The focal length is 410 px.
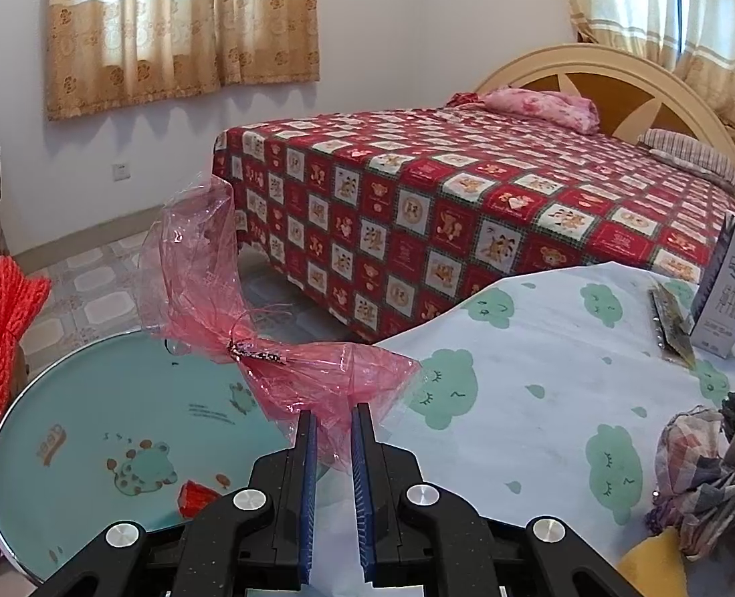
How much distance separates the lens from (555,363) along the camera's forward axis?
0.27 meters

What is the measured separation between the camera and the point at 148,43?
4.897 ft

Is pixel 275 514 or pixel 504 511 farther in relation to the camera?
pixel 504 511

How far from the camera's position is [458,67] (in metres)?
2.61

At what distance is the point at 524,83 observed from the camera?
2.29 m

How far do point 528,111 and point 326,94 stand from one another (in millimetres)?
1257

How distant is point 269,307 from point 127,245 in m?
1.01

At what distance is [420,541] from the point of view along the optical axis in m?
0.07

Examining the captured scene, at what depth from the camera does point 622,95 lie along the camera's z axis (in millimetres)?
1881

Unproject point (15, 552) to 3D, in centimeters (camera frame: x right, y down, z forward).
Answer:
(-18.1, 13.3, 12.5)

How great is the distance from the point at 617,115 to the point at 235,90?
2.21 m

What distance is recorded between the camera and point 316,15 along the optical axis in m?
2.03

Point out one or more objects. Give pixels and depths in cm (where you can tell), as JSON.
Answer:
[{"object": "crumpled pink plastic bag", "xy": [239, 333], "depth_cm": 14.5}, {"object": "milk carton", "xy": [733, 287]}, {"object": "basin", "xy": [120, 411], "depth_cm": 30.4}]

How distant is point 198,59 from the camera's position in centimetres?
170.4

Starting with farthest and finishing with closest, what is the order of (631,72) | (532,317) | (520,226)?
(631,72), (520,226), (532,317)

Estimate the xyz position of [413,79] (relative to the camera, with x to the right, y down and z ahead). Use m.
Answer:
(0.384, -1.670, 2.841)

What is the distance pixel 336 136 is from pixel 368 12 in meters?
1.98

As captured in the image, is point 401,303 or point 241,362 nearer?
point 241,362
